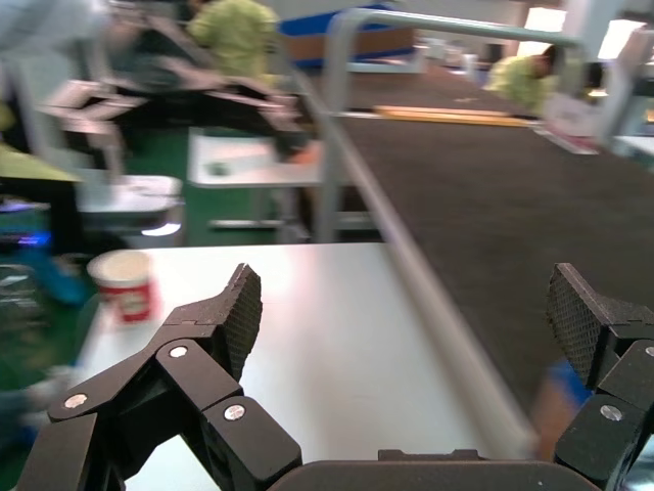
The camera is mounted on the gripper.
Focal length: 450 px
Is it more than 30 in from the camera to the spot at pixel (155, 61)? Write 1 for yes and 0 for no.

0

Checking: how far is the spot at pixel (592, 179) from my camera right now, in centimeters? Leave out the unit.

89.4

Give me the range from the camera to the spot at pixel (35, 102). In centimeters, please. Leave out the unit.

199.1

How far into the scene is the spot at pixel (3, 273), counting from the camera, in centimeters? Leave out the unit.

188.6

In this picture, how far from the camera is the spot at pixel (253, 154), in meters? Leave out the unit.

1.749

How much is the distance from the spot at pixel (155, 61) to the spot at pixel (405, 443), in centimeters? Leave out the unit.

53.0

